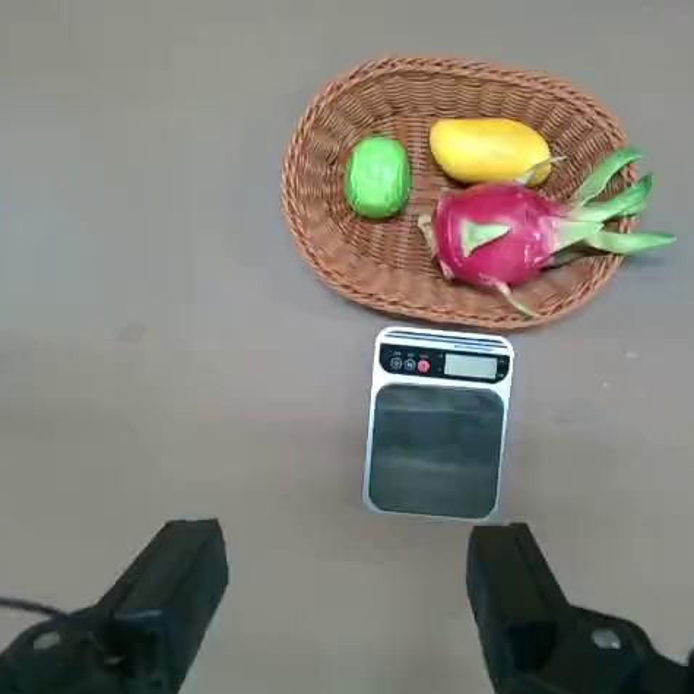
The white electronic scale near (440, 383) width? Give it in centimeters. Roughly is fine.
Probably around 14cm.
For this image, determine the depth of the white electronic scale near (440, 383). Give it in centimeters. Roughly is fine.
Close to 61cm.
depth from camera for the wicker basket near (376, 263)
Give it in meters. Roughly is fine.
Approximately 0.61m.
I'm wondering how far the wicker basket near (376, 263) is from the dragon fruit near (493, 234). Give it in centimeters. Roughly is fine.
16cm
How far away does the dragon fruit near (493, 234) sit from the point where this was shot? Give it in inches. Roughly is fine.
I'd estimate 19in.
